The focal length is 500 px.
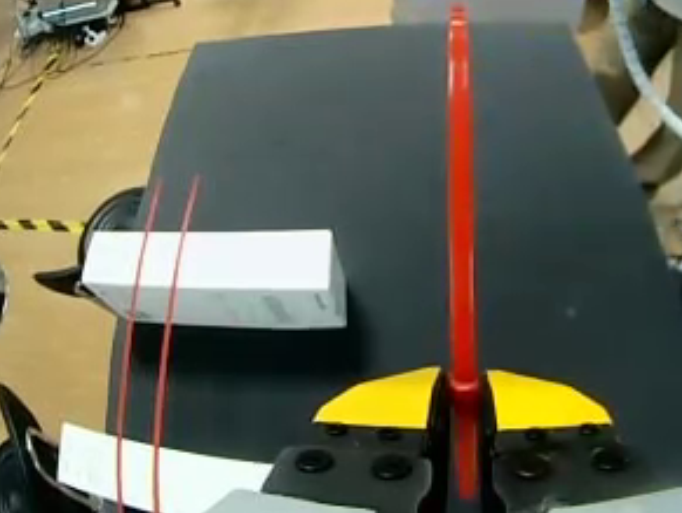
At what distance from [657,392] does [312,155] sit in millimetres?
527

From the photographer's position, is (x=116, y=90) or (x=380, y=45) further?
(x=116, y=90)

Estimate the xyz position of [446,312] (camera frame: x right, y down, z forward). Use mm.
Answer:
(115, 64, 544)

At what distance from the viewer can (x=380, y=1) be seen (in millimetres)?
2141

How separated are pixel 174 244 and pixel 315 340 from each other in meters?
0.18

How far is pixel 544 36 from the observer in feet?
2.44

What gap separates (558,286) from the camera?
53.4cm

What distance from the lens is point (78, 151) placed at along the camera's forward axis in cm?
186.8

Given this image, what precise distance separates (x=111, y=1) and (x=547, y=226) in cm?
258.3

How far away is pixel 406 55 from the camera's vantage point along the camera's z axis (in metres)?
0.75

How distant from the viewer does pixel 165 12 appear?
2282 millimetres

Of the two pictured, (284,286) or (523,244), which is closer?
(284,286)

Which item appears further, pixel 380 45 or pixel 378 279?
pixel 380 45

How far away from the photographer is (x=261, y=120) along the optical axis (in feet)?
2.35

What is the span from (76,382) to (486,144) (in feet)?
4.75

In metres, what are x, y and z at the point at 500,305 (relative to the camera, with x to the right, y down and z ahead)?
(0.175, 0.058, 0.536)

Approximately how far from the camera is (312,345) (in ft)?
1.80

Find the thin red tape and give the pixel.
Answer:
(462, 167)
